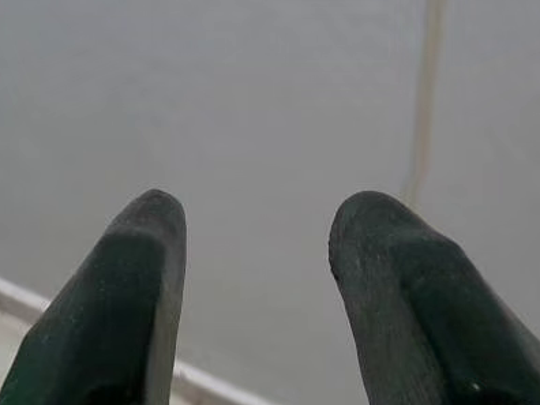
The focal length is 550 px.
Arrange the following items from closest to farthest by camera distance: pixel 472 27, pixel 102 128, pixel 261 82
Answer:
pixel 472 27 → pixel 261 82 → pixel 102 128

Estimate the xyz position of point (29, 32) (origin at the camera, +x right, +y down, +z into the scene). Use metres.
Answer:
(-0.164, -0.117, 0.362)

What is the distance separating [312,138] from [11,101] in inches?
10.22

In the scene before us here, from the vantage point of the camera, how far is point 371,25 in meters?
0.264

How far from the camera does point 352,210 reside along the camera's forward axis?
0.328 ft

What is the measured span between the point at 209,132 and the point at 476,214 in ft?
0.551

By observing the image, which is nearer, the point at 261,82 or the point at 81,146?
the point at 261,82

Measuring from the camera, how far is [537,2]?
0.228 metres

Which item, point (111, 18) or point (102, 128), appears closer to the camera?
point (111, 18)

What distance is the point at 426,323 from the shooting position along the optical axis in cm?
6.6

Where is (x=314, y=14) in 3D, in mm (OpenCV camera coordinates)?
(21, -92, 271)

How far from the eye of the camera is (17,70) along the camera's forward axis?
1.306 feet

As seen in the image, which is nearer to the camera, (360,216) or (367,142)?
(360,216)

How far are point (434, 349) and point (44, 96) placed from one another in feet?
1.323

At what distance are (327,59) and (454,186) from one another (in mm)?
99

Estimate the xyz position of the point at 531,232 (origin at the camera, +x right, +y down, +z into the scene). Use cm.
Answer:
(14.0, 1.6, 31.5)

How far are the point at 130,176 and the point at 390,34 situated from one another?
24.7cm

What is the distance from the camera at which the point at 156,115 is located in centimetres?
37.0

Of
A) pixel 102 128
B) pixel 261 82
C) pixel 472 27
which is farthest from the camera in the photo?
pixel 102 128

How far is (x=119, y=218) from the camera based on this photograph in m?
0.082

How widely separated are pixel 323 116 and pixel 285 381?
1.260 feet

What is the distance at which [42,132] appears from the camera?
0.444m

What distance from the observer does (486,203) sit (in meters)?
0.314
